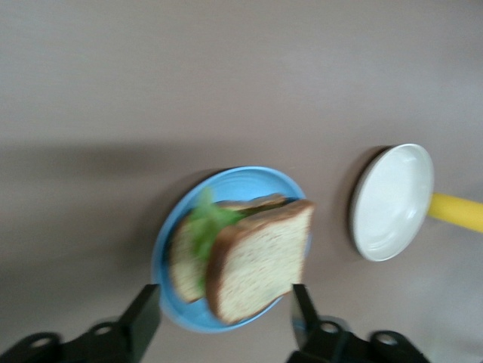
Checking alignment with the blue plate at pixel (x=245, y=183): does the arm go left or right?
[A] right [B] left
[A]
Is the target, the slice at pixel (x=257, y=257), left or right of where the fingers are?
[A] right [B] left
[A]
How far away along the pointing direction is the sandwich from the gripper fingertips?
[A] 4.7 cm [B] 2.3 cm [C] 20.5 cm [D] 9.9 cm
[D]
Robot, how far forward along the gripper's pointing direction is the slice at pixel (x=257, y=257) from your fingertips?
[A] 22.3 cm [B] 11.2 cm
[B]
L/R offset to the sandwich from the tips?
Right by 0.4 cm.
